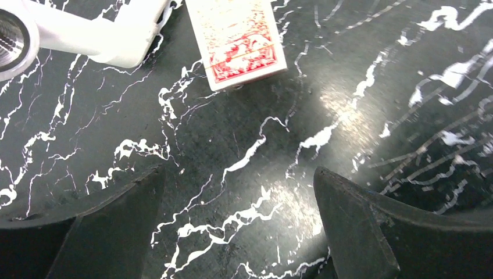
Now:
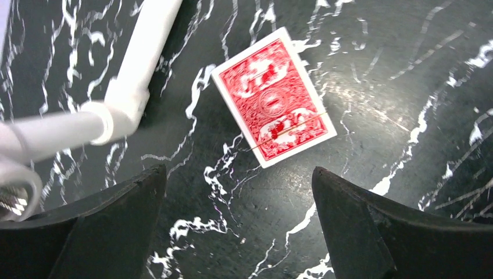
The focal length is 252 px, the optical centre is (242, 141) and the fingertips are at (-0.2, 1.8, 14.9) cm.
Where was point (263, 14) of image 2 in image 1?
out of view
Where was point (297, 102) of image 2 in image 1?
[255, 28]
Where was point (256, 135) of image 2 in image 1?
[211, 55]
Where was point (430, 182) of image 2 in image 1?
[367, 140]
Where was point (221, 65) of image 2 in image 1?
out of view
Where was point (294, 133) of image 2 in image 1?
[247, 59]
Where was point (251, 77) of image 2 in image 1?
out of view
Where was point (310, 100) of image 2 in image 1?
[267, 28]
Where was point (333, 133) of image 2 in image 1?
[283, 66]
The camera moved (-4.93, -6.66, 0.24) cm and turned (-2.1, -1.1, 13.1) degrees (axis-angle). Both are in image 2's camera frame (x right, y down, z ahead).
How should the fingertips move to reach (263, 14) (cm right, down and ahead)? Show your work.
Match in image 1: out of view, so can't triangulate
Depth ≈ 19.8 cm
Right of the camera = (x - centre x) × depth / focal length = (263 - 242) × 19.8 / 252 = 1.7 cm
Down from the camera = (y - centre y) × depth / focal length = (14 - 141) × 19.8 / 252 = -10.0 cm
Offset = (right, down, depth) - fingertips = (1.7, -10.0, 19.8) - (-0.2, 1.8, 14.9) = (1.9, -11.8, 4.9) cm
If I closed now, would that point be between the fingertips? no
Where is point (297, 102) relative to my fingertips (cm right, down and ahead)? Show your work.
Match in image 1: (255, 28)
Lens distortion: small
With the camera's turn undone = (255, 28) rotated by (2.1, 1.1, -13.1) degrees = (233, 16)
Shift in y = 16 - 102 = -86 px
Pixels from centre = 16 - 141 = -125 px
Depth = (focal length × move down - pixels from centre × move ahead) / shift = (252 × (-6.66) - (-125) × 0.24) / (-86) = (-1678.32 - (-30)) / (-86) = -1648.32 / (-86) = 19.2 cm
Right of the camera = (x - centre x) × depth / focal length = (297 - 242) × 19.2 / 252 = 4.2 cm
Down from the camera = (y - centre y) × depth / focal length = (102 - 141) × 19.2 / 252 = -3.0 cm
Offset = (right, down, depth) - fingertips = (4.2, -3.0, 19.2) - (-0.2, 1.8, 14.9) = (4.4, -4.8, 4.3) cm
If I closed now, would that point be between the fingertips? no
